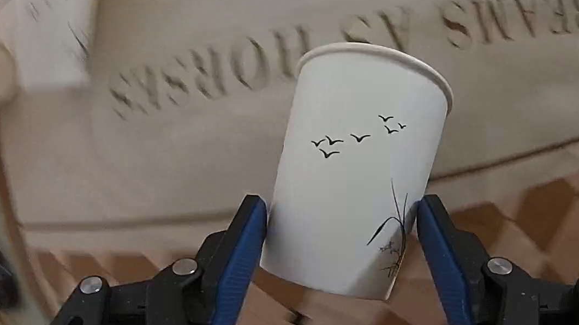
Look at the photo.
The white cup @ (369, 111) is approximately 5.1 cm in width.
